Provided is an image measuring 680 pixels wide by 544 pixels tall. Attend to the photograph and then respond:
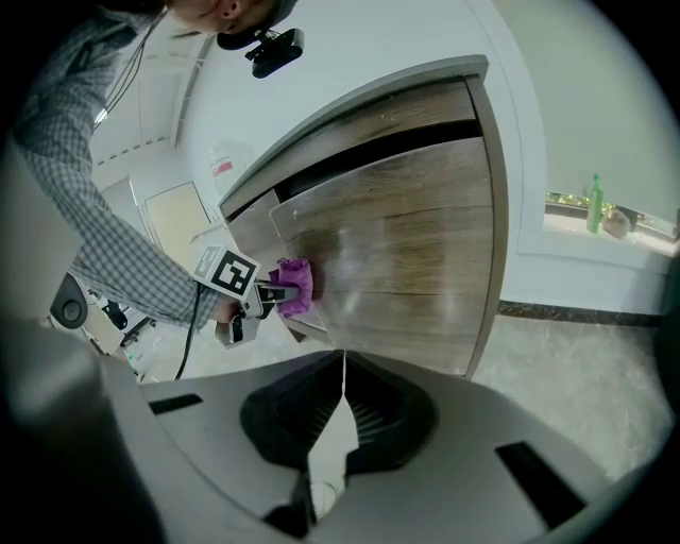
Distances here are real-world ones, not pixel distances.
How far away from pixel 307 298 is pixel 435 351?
1.018 ft

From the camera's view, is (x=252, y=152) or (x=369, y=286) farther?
(x=252, y=152)

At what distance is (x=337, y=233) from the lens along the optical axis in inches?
10.65

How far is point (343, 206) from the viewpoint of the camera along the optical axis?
0.786ft

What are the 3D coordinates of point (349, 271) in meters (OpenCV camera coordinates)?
(0.015, -0.002, 0.304)

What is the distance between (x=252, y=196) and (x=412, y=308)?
1.558 ft

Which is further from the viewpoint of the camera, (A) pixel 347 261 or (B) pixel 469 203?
(A) pixel 347 261

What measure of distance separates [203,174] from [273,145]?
61.43 inches

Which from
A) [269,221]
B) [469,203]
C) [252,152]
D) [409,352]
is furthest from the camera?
[252,152]

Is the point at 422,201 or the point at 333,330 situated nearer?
the point at 422,201

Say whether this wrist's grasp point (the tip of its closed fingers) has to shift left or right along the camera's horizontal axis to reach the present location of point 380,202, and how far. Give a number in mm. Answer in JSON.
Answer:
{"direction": "right", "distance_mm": 63}

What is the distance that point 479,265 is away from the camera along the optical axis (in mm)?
185

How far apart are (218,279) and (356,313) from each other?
0.28 meters

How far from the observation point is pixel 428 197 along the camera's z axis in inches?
7.03

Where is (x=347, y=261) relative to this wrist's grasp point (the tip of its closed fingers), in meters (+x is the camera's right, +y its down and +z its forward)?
(0.019, -0.073, 0.187)

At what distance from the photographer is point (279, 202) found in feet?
1.10

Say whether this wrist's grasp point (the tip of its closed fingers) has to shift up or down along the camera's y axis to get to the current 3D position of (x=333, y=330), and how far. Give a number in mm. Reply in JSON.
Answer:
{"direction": "down", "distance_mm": 115}

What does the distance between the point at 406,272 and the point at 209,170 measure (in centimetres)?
150.8

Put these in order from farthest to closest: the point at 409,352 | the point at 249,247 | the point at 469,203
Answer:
the point at 249,247 → the point at 409,352 → the point at 469,203

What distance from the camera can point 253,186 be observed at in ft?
1.17

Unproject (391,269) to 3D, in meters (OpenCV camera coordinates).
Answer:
(0.083, -0.005, 0.259)

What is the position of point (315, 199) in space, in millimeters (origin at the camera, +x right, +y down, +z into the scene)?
(-44, -124, 254)

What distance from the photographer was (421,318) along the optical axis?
278 mm

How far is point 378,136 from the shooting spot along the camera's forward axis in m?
0.17

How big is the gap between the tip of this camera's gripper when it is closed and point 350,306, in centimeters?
24.8

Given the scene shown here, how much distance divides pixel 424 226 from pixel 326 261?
0.619ft

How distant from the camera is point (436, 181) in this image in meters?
0.16
